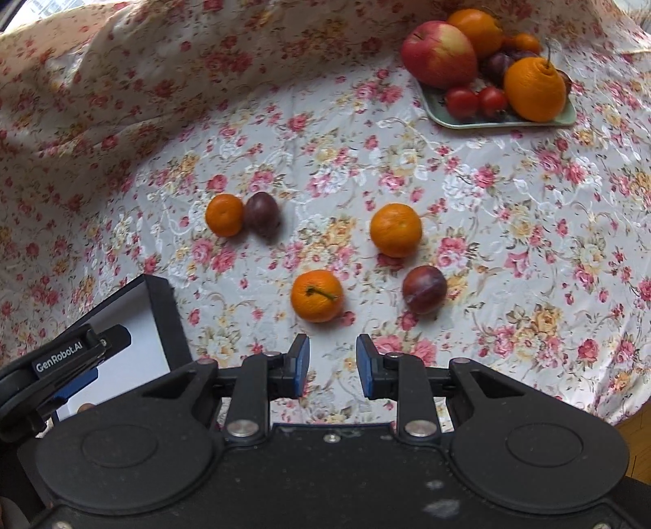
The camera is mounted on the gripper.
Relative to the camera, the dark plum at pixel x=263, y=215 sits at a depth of 10 inches.
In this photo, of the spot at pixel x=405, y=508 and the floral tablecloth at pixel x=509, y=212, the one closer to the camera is the spot at pixel x=405, y=508.
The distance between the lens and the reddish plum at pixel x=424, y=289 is 8 inches.
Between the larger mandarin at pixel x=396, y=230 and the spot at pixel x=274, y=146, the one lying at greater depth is the spot at pixel x=274, y=146.
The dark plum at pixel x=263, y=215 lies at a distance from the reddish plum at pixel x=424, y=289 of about 6 inches.
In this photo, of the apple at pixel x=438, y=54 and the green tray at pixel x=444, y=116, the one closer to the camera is the apple.
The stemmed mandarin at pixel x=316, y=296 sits 9 inches from the camera.
